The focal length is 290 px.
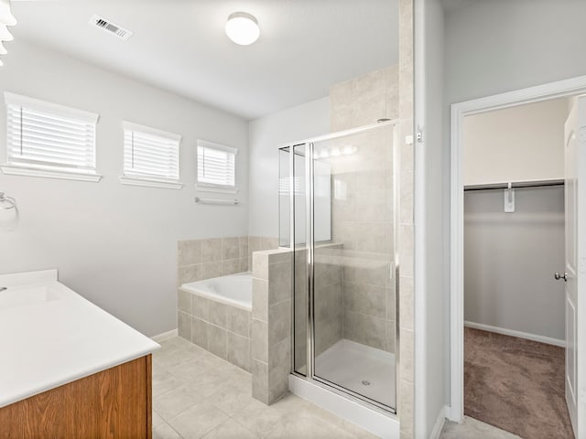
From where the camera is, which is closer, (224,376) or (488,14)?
(488,14)

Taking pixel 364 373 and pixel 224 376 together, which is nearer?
pixel 364 373

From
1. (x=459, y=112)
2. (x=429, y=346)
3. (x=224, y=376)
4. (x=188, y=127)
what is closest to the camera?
(x=429, y=346)

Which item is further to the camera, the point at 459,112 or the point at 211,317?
the point at 211,317

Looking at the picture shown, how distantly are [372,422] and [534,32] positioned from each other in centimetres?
248

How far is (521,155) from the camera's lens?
3.09 metres

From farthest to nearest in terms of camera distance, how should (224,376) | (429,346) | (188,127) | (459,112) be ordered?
1. (188,127)
2. (224,376)
3. (459,112)
4. (429,346)

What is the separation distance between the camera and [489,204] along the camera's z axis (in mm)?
3309

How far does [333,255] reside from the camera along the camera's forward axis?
86.7 inches

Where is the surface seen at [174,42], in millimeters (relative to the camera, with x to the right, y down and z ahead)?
(-936, -1399, 2258)

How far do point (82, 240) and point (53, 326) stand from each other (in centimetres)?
151

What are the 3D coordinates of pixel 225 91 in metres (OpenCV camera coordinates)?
(-0.74, -1.40, 3.14)

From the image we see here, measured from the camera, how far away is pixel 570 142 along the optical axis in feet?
5.87

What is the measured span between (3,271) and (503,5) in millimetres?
3820

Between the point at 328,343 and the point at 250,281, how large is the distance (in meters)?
1.51

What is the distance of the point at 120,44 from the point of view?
2.28 meters

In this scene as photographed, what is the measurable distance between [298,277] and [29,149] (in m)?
2.33

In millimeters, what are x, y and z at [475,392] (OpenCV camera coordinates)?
(1380, 1310, 2160)

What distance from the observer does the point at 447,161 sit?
191 cm

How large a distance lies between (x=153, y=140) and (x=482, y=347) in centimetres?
401

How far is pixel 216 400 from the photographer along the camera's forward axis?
82.2 inches

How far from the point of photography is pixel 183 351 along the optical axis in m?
2.84

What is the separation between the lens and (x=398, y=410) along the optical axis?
1.65 metres
